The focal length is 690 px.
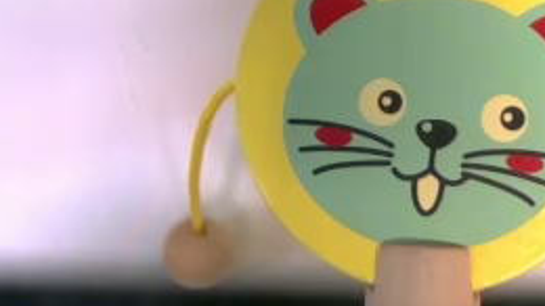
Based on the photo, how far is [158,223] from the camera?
21.1cm

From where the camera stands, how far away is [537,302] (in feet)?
0.720

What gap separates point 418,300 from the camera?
71 mm

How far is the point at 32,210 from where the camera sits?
21.1 cm
